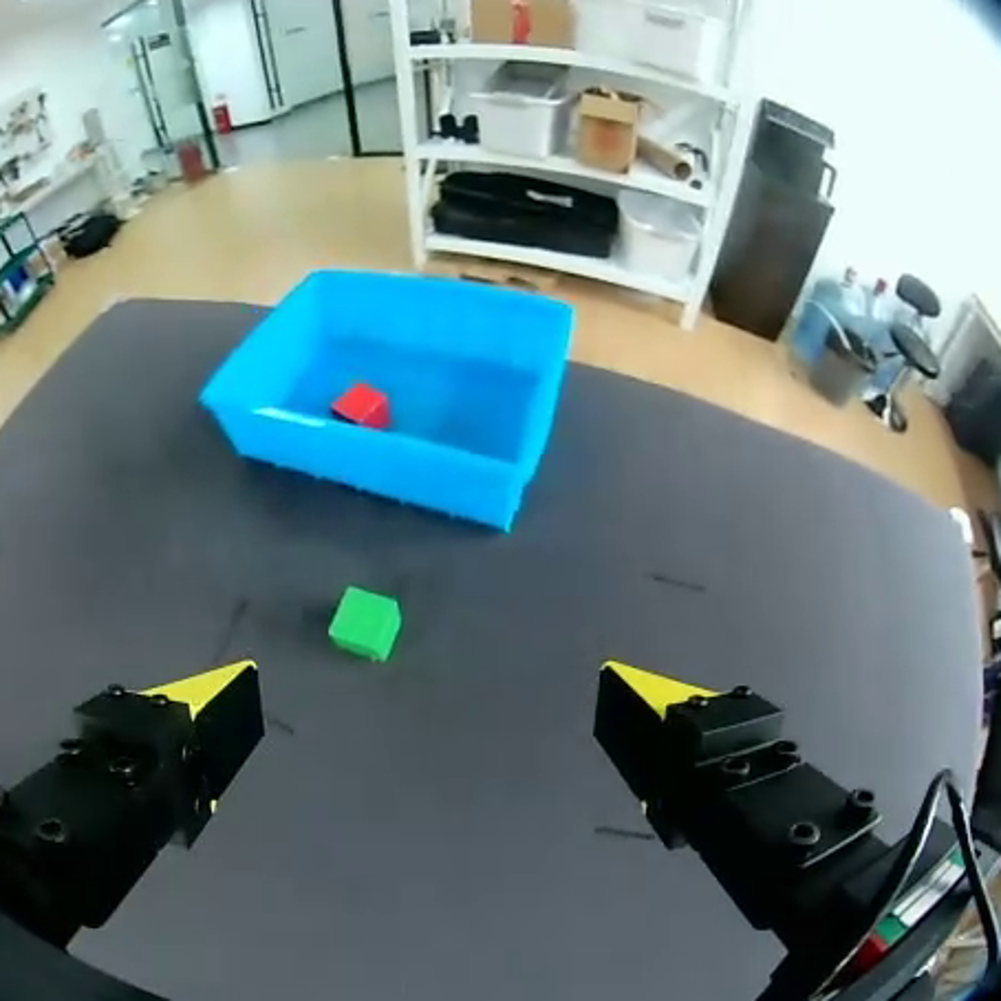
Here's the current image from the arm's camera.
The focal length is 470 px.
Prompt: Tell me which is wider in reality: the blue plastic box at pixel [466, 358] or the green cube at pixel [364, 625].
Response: the blue plastic box

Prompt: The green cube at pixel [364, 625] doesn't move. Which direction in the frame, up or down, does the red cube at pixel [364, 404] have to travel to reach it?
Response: down

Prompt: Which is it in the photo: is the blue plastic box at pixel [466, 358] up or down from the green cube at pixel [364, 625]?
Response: up

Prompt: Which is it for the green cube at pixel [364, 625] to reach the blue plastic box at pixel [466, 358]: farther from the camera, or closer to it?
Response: farther

